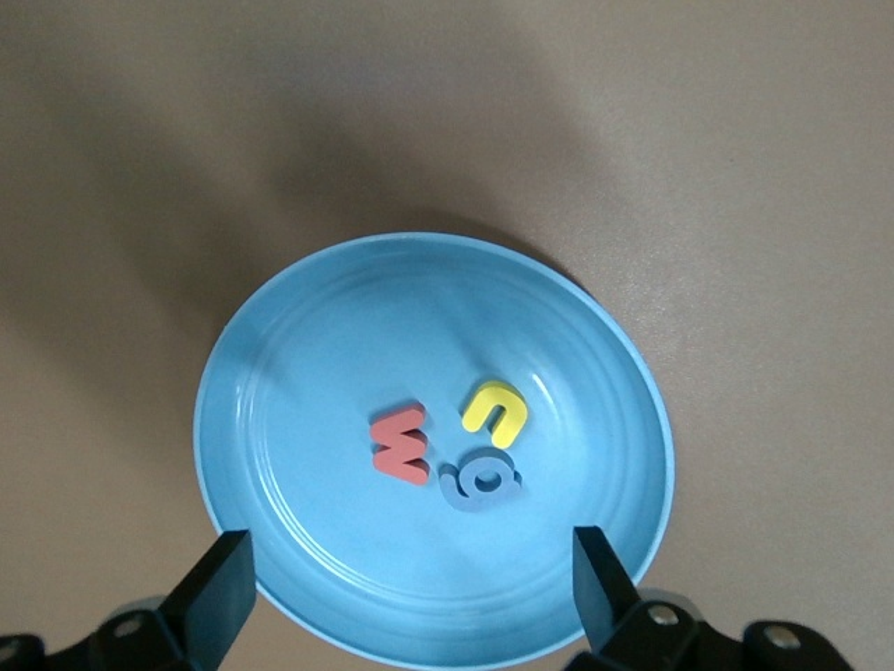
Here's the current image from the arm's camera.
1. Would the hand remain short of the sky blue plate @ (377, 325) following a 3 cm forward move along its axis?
yes
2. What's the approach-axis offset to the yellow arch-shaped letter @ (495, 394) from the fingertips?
approx. 6.0 cm
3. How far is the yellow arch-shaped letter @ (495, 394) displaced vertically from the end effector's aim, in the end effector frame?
3.0 cm up
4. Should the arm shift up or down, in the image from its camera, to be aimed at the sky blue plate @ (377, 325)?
up
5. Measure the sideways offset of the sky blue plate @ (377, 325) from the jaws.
1.8 cm left
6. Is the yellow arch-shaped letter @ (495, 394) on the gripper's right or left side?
right
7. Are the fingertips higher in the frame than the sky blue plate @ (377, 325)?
no
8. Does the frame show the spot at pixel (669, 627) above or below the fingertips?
below
